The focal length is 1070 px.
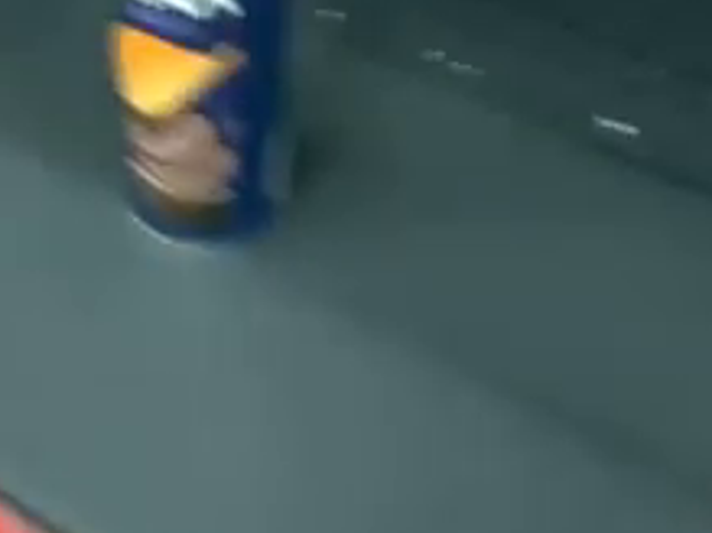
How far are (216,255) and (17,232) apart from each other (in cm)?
8.2

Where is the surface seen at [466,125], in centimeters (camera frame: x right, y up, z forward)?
(4.9, 6.2, 50.5)

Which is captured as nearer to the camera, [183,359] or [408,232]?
[183,359]

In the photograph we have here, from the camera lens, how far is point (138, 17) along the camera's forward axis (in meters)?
0.351

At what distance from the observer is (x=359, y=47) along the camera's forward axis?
1.764 feet

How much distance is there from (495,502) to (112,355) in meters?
0.147

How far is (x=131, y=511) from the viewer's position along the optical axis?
344mm

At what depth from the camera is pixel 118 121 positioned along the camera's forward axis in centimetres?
48.6

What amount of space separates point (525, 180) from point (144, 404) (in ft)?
0.661

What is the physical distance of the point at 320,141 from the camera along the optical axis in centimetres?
48.8

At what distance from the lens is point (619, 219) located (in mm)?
471

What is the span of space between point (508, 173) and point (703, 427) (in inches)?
5.64

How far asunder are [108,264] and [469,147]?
172mm

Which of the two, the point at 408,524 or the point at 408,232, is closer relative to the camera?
the point at 408,524

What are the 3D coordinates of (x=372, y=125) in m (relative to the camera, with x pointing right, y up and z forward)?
(0.006, 0.062, 0.499)

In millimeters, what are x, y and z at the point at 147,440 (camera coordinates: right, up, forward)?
(-72, -61, 366)

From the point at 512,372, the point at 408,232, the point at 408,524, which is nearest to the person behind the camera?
the point at 408,524

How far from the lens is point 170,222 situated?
0.422 metres

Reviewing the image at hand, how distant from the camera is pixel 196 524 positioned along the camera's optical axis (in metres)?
0.344

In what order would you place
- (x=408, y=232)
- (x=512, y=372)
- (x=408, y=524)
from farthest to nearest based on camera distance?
(x=408, y=232) → (x=512, y=372) → (x=408, y=524)

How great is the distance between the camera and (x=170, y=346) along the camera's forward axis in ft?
1.304

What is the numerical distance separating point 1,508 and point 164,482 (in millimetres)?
55
